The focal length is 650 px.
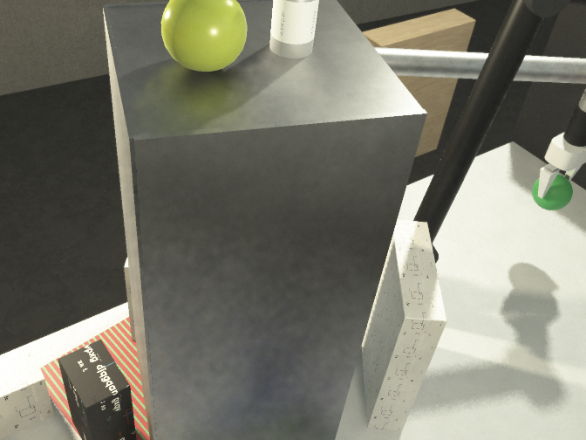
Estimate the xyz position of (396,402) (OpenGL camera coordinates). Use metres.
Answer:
(0.154, -0.271, -0.972)

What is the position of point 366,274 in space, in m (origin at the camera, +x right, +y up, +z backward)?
(0.080, -0.059, -0.710)

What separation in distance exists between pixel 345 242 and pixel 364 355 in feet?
1.596

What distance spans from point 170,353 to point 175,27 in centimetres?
34.6

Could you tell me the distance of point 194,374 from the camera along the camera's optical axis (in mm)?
742

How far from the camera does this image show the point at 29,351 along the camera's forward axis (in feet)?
3.102

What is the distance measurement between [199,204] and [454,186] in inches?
21.47

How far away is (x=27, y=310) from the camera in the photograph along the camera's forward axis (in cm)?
220.9

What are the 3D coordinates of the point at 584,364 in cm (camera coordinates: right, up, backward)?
(51.5, -25.5, -116.4)

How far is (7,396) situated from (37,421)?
93 millimetres

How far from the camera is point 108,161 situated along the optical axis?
2859mm

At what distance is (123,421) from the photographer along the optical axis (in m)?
0.890

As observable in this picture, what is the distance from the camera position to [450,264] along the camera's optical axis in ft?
4.325

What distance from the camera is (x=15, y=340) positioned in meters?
2.112

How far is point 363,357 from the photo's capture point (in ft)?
3.653

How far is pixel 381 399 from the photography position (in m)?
0.968
